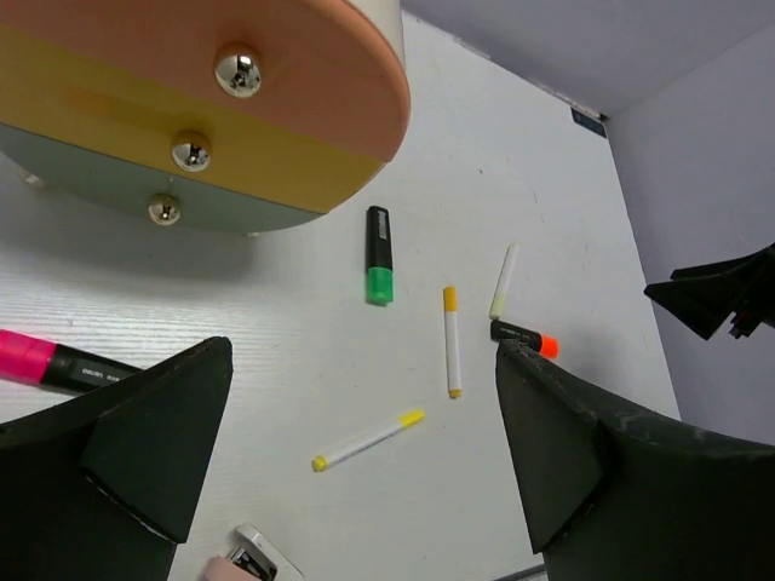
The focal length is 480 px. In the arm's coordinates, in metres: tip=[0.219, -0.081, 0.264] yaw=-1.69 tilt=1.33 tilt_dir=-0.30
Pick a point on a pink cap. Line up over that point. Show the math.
Pink cap: pixel (26, 356)
Where the gripper would land: (168, 425)
Offset right in the picture ≈ -0.095 m
Offset up in the picture ≈ 0.033 m
Picture right, in the arm's axes = (cos(yaw), sin(yaw)) = (cos(-1.69), sin(-1.69)) = (-0.119, -0.993)
Picture up, in the arm's axes = (-sin(yaw), cos(yaw)) = (0.993, -0.119)
Move = offset right × picture right + offset up × picture up = -0.095 × (-0.119, -0.993) + 0.033 × (0.993, -0.119) = (0.044, 0.090) m
New position = tip + move = (0.219, -0.081) + (0.044, 0.090) = (0.263, 0.009) m
Distance to move = √(0.044² + 0.090²) = 0.100 m
Lined up before moving (within 0.02 m)? 0.100 ≥ 0.02, so no
